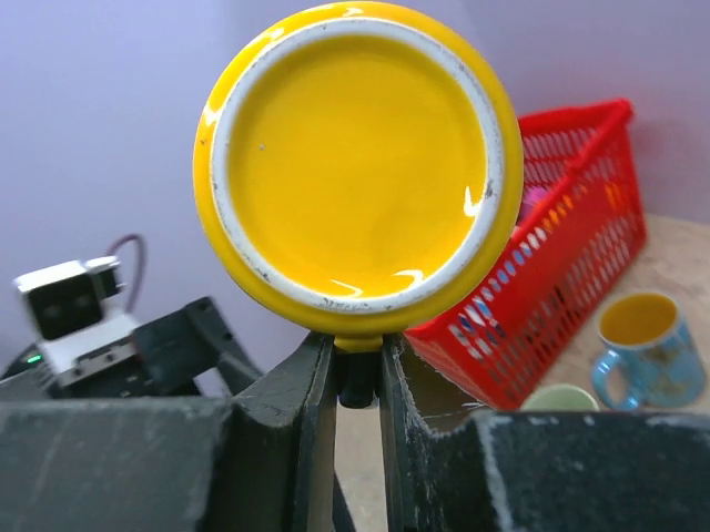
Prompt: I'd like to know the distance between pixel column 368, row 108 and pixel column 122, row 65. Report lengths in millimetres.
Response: about 718 mm

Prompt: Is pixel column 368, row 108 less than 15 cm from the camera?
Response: yes

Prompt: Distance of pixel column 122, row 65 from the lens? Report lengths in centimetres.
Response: about 65.6 cm

